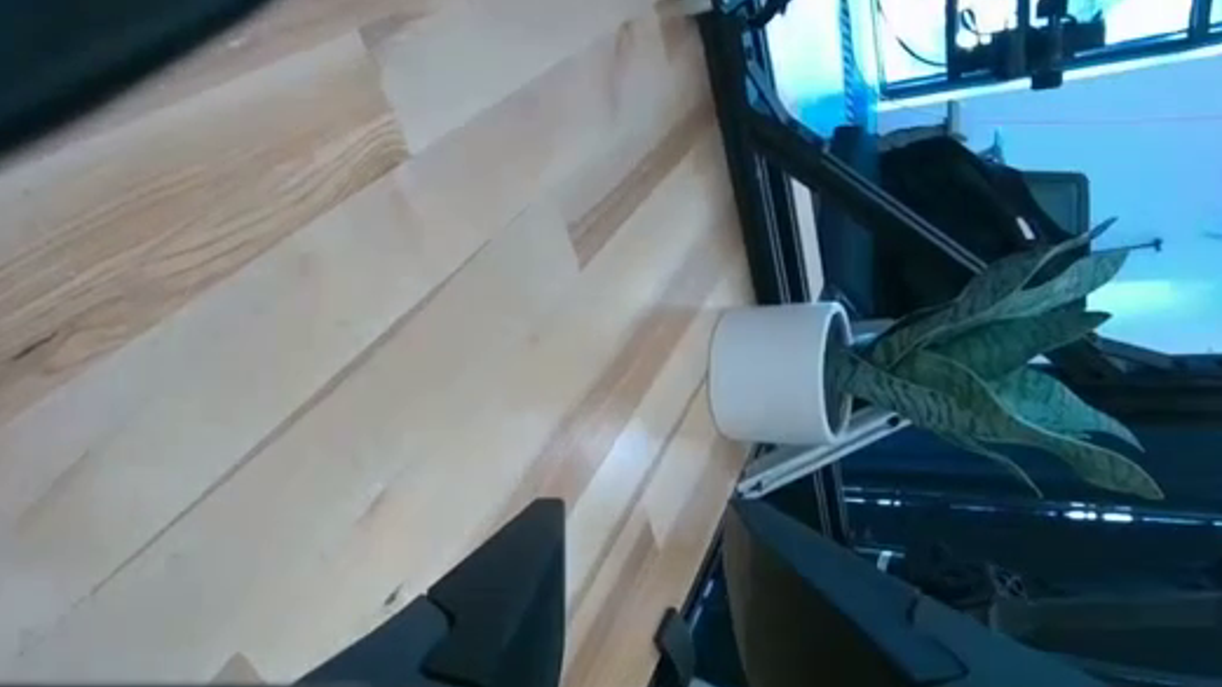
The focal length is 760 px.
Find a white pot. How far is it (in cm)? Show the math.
Location: (772, 406)
Endpoints: (779, 305), (779, 441)
Size in the image = 441 - 305 = 136 px
Actual size ≈ 9.0 cm
Depth = focal length × actual size / size in the image = 760 × 9.0 / 136 = 50.3 cm
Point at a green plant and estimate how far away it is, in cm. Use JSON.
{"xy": [939, 371], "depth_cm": 44.8}
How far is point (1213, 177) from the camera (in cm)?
315.0
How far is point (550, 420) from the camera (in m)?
0.348
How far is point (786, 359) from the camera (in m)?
0.483
